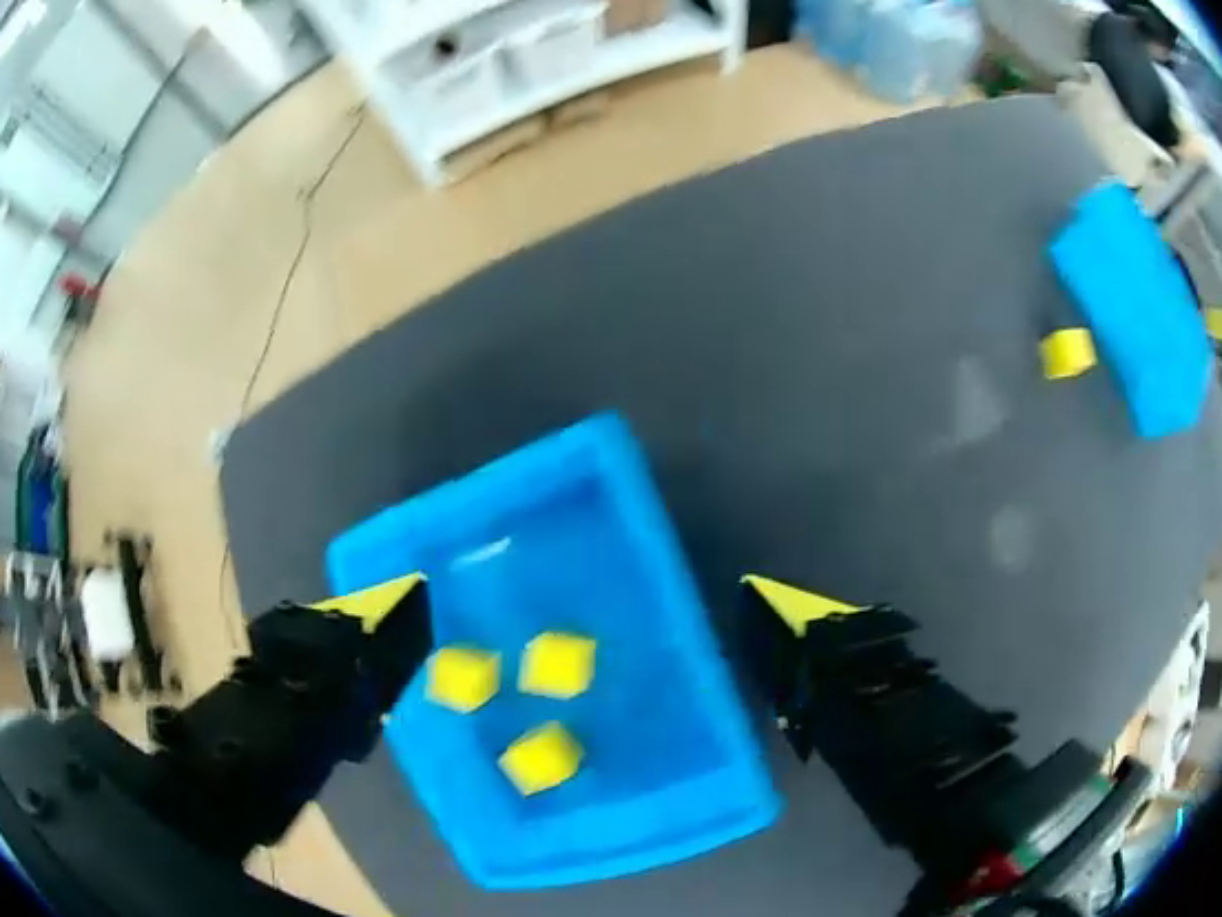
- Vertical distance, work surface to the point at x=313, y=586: 0 cm
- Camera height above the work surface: 28 cm
